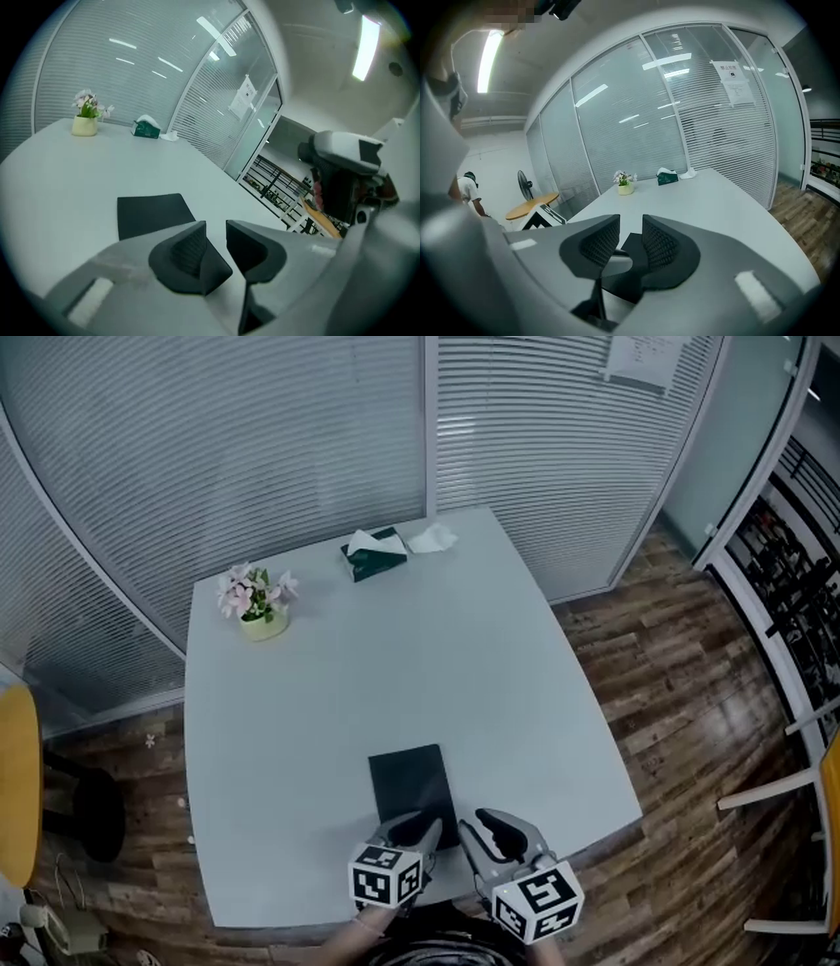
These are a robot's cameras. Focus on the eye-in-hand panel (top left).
From the camera, how far is the flat black rectangular notebook near (154, 213)? (in cm) Return JSON.
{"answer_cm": 17.6}
Guess how far the loose white tissue near (170, 136) is from the lens. (in cm) Return JSON.
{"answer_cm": 64.6}
How far is the loose white tissue near (170, 136) away from the flat black rectangular notebook near (154, 213)? (in cm) Return JSON.
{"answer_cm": 59.6}
I'm wondering how far the dark green tissue box near (146, 128) is from the point at (261, 119). (in cm) Return JSON.
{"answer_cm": 173.2}
